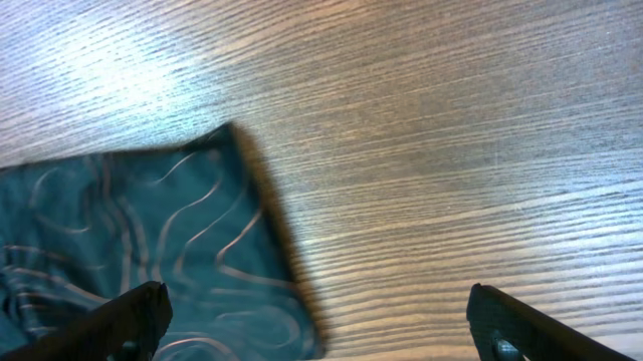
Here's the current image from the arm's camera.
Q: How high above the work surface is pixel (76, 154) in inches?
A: 0.0 in.
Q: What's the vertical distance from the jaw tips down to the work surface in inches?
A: 4.3 in.
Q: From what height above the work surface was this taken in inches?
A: 7.3 in.
